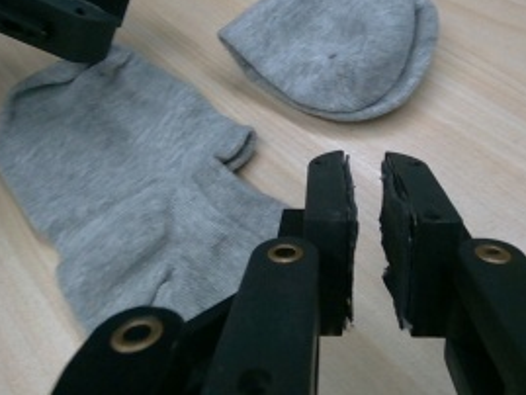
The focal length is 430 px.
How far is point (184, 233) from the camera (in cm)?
14.9
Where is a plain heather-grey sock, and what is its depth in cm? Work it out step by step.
Location: (120, 151)
Opposite edges: (43, 232), (243, 127)
Apparent size = √((243 − 43)² + (232 − 127)²) = 226 px
Real size ≈ 8.2 cm
Distance = focal length × real size ÷ apparent size = 430 × 8.2 ÷ 226 = 15.6 cm
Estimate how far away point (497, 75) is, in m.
0.180
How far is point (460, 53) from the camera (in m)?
0.188
